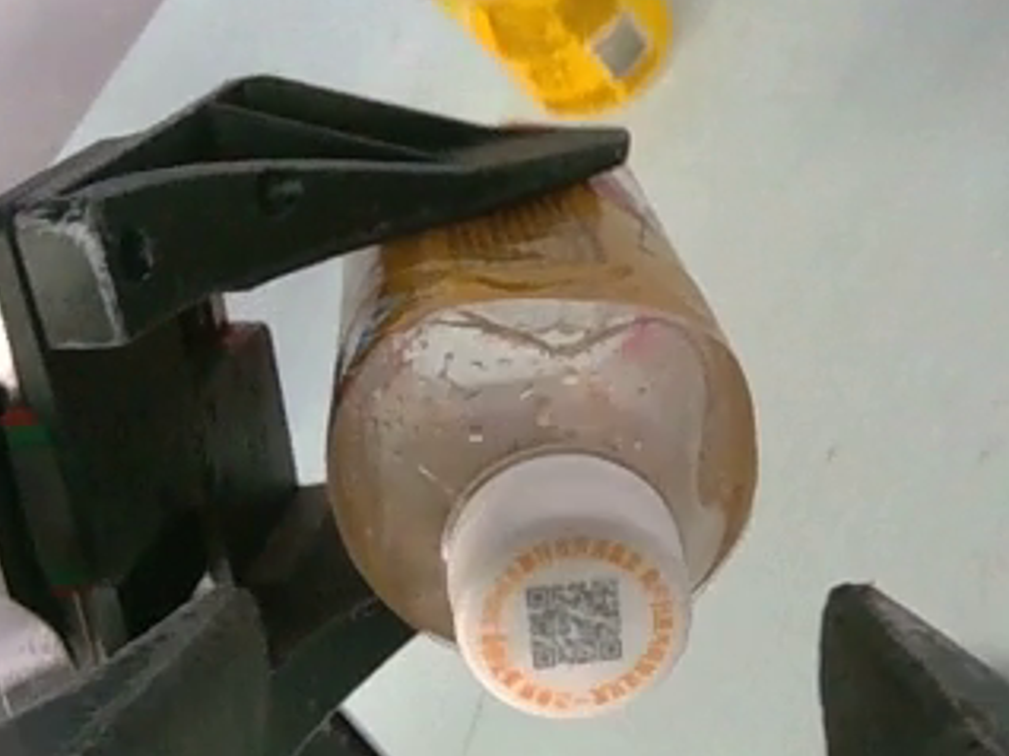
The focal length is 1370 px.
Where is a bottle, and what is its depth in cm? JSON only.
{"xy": [547, 417], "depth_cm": 18.3}
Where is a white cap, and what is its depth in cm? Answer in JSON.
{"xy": [566, 544], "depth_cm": 16.3}
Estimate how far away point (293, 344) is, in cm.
56.9
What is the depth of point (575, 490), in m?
0.166
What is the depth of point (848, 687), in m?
0.133
